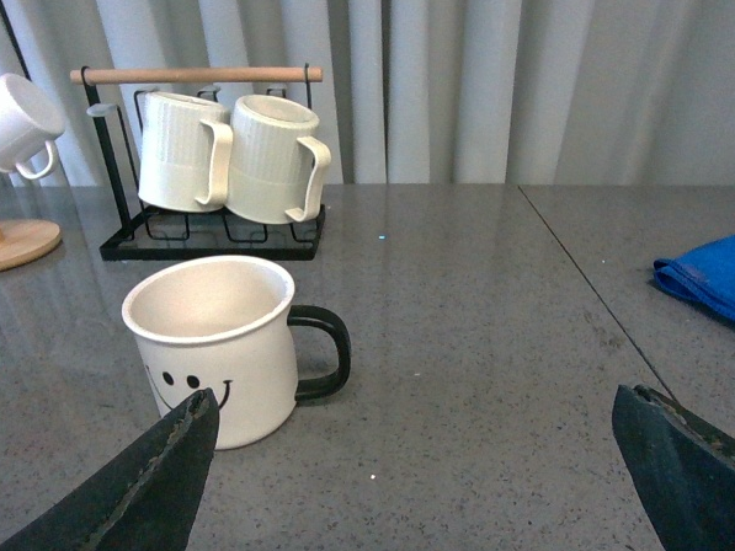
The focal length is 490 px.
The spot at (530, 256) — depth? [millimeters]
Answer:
507 millimeters from the camera.
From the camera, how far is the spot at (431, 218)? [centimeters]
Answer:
Estimated at 60.5 centimeters.
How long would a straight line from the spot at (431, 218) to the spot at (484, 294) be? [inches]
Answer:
Close to 7.4 inches.
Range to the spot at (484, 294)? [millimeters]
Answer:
Close to 440 millimeters.
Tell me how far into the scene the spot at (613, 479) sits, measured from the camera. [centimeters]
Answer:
Roughly 26.5 centimeters.
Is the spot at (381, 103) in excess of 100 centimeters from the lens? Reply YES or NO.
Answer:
NO
